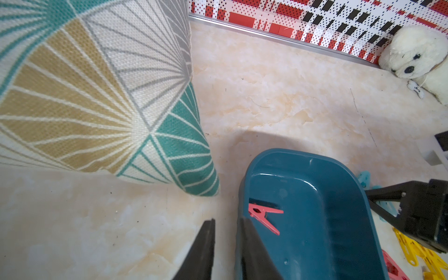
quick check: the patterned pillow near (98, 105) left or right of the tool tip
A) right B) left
B

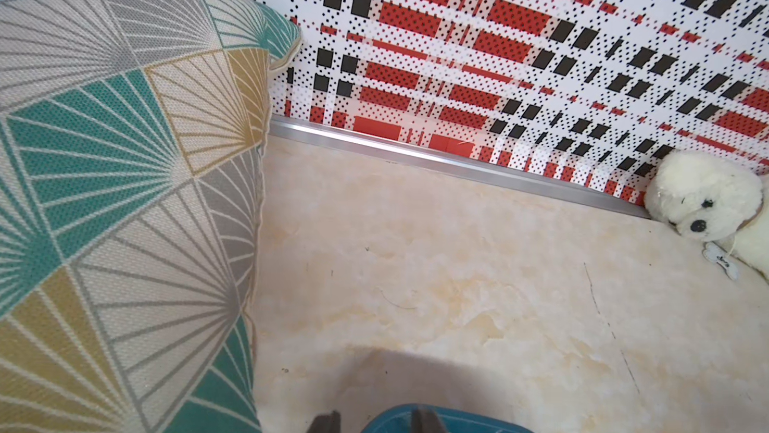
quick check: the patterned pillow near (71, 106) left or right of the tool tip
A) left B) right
A

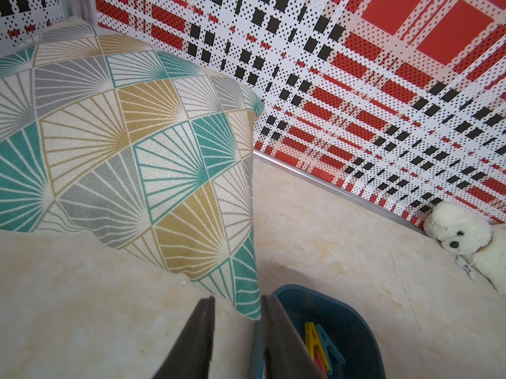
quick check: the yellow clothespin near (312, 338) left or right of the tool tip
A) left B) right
B

